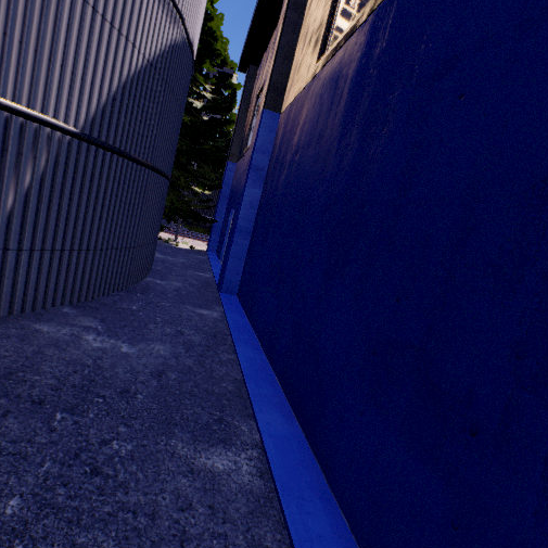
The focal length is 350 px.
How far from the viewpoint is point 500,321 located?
6.21 ft

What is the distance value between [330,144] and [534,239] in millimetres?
3601

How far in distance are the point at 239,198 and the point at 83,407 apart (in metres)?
7.48

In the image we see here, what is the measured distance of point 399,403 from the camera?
2476 millimetres

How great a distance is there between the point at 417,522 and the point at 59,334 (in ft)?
15.1

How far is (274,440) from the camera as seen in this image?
3553 mm

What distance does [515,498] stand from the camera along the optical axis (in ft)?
5.35

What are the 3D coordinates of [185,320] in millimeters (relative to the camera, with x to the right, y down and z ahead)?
(-1750, 911, 6638)

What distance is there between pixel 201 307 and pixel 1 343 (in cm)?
420

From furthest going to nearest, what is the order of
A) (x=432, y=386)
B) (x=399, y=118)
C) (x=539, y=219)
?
1. (x=399, y=118)
2. (x=432, y=386)
3. (x=539, y=219)

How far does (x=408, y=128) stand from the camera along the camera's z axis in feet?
10.3

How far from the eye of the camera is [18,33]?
3.99 meters

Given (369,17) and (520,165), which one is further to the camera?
(369,17)

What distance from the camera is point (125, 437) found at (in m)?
3.02

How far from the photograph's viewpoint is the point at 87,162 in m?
5.41

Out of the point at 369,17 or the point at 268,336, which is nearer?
the point at 369,17

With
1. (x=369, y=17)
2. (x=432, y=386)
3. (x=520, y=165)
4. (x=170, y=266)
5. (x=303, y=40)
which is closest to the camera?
(x=520, y=165)

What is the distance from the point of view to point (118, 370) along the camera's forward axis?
13.5 feet

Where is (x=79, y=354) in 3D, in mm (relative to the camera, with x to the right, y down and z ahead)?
(-2482, 1025, 4245)

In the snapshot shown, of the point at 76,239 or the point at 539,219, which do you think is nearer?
the point at 539,219

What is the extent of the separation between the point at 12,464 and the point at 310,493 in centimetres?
234

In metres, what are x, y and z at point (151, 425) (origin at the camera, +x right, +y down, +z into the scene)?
(-1.20, 1.48, 3.28)

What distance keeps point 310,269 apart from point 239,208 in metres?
5.27
